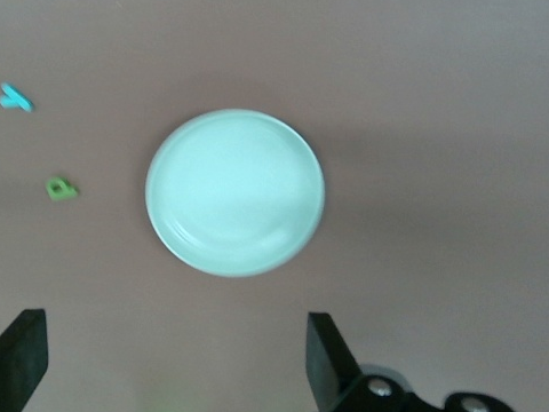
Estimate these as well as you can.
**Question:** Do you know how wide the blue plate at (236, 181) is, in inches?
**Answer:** 7.9 inches

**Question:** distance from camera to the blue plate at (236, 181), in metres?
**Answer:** 0.515 metres

